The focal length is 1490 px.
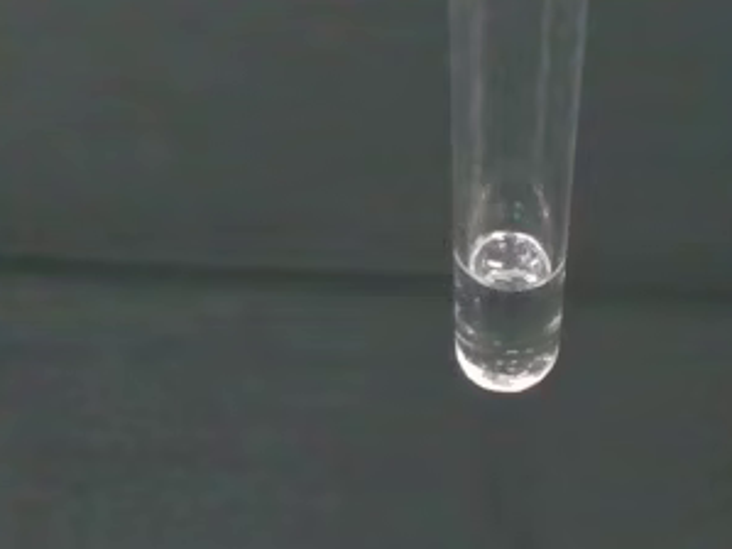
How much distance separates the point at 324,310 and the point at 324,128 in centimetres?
10.1

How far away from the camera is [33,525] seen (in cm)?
44.3

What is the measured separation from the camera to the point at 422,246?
54.8 cm

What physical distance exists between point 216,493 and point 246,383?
1.84 inches

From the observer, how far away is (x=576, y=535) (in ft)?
1.510

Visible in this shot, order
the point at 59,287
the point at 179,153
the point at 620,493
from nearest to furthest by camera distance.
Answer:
the point at 620,493 → the point at 59,287 → the point at 179,153

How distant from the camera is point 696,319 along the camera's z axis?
535mm

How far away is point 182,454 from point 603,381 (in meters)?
0.146

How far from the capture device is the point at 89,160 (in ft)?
1.849

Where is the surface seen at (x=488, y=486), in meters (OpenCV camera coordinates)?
(0.039, 0.067, 0.471)

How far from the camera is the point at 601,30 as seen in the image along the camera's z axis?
0.658 metres

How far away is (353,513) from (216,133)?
0.614 feet

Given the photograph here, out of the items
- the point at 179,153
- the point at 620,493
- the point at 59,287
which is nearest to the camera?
the point at 620,493

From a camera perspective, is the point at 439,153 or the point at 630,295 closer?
the point at 630,295

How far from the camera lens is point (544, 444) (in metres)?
0.486

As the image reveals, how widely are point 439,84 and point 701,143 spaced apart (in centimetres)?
10.9

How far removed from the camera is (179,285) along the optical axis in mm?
521

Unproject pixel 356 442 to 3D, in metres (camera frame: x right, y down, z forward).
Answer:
(-0.003, 0.054, 0.479)

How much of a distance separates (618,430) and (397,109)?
17.8cm

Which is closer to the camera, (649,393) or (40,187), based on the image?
(649,393)

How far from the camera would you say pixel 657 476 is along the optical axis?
0.481 meters

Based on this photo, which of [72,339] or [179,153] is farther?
[179,153]

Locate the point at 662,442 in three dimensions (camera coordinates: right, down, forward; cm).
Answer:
(9.8, 5.6, 49.2)
